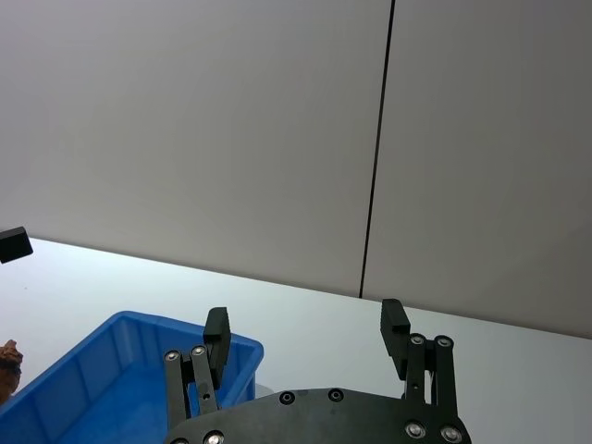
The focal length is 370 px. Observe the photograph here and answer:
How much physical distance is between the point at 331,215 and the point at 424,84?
0.697ft

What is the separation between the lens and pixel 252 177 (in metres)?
0.554

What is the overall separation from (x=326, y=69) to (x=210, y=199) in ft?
0.880

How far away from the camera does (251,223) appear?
58.5 cm

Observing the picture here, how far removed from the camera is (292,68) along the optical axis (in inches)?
18.91

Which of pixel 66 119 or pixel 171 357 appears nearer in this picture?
pixel 171 357

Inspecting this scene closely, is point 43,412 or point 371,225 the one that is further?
point 371,225

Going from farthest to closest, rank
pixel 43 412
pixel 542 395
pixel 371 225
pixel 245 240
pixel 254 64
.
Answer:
pixel 245 240
pixel 371 225
pixel 254 64
pixel 542 395
pixel 43 412

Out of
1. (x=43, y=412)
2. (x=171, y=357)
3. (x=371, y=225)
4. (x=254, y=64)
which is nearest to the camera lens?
(x=171, y=357)

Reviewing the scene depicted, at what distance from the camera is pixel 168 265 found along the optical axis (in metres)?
0.639

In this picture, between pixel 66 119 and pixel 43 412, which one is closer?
pixel 43 412

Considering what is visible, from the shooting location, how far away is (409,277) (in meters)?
0.541

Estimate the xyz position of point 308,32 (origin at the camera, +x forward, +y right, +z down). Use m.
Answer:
(0.458, 0.018, -0.240)

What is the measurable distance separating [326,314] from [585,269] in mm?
340

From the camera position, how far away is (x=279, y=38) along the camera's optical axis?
1.545 ft

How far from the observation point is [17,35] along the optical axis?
57.8cm

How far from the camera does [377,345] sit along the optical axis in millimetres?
471

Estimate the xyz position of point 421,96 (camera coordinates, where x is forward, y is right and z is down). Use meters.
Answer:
(0.447, 0.157, -0.155)

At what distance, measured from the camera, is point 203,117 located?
54.3 centimetres

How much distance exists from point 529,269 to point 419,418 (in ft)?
1.576

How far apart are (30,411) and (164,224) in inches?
14.26

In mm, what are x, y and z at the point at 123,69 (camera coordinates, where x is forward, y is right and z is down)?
(549, -260, -232)

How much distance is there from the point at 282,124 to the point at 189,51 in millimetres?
168
